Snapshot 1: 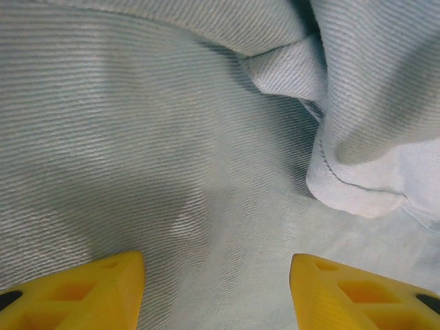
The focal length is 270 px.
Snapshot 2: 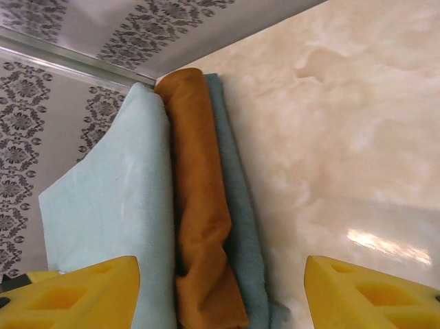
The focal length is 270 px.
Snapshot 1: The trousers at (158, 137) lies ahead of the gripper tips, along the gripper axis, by 2 cm.
